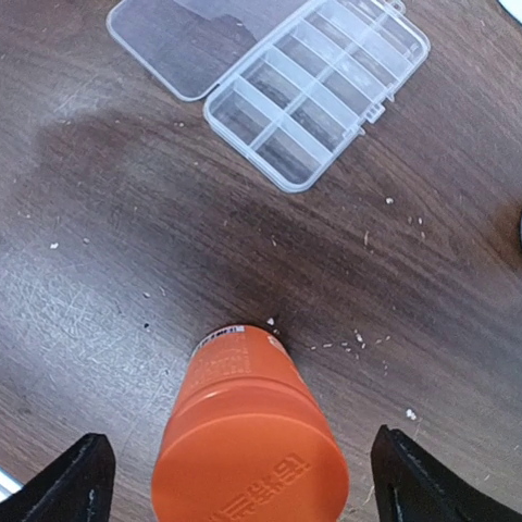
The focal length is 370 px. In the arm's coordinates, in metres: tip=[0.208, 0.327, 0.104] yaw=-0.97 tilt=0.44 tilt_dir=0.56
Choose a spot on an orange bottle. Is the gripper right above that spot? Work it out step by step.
Orange bottle: pixel (249, 454)
Going straight down, the gripper lands at: (243, 455)
Gap right in the picture ≈ 0.001 m
Gap up in the picture ≈ 0.009 m
Picture right, in the arm's axes = (cos(yaw), sin(yaw)) = (cos(-0.97), sin(-0.97)) = (0.565, -0.825)
Picture up, in the arm's axes = (-sin(yaw), cos(yaw)) = (0.825, 0.565)
Move = gap right * picture right + gap up * picture up = 0.001 * (0.565, -0.825) + 0.009 * (0.825, 0.565) = (0.008, 0.004) m
New position = tip + move = (0.208, 0.327) + (0.008, 0.004) = (0.216, 0.331) m
Length of the move = sqrt(0.008^2 + 0.004^2) = 0.009 m
Lined up (within 0.02 m)? 0.009 < 0.02, so yes
